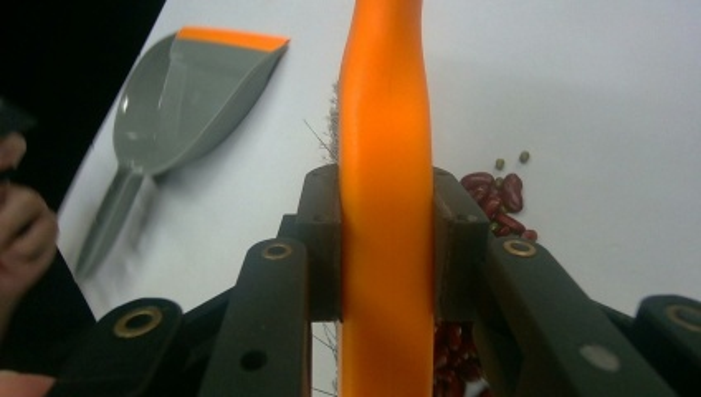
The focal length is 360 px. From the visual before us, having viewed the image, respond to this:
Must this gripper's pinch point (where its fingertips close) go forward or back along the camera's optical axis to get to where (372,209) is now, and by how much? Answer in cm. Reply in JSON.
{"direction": "back", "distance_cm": 3.9}

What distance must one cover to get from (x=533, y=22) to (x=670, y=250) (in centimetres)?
12.1

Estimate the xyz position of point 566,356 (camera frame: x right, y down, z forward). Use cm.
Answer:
(2.8, 2.0, 4.6)

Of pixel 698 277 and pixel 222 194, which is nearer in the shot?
pixel 698 277

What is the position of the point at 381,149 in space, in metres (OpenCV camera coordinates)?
(0.006, -0.010, 0.073)

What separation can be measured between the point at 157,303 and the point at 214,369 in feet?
0.08

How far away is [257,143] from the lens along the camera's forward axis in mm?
273

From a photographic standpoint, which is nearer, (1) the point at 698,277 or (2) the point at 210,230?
(1) the point at 698,277

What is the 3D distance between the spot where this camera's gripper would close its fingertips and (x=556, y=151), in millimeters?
100

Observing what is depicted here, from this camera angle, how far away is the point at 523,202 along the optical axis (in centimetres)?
16.1

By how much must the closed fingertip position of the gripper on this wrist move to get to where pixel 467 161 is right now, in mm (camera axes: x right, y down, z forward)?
(50, -28, 68)

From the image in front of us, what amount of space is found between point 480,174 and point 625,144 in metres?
0.06

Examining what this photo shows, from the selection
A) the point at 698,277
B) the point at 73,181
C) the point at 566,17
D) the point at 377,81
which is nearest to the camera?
the point at 377,81

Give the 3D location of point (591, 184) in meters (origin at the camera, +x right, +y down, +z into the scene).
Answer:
(0.101, -0.006, 0.149)

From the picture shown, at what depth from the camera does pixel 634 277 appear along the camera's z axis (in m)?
0.14

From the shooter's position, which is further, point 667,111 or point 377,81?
point 667,111

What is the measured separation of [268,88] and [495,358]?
0.852 feet

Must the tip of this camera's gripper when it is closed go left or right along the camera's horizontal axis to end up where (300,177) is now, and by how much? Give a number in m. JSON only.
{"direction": "left", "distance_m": 0.042}

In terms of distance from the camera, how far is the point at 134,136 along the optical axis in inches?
13.34

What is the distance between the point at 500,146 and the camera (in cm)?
17.3

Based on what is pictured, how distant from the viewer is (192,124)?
32.6cm

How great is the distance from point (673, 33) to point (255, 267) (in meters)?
0.19

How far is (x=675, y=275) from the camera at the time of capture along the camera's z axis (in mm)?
129

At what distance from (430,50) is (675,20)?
0.351 feet

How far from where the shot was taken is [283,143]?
0.843 feet

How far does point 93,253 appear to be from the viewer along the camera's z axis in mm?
302

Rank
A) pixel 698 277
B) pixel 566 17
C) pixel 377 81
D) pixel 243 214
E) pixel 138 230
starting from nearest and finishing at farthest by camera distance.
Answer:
pixel 377 81 < pixel 698 277 < pixel 566 17 < pixel 243 214 < pixel 138 230
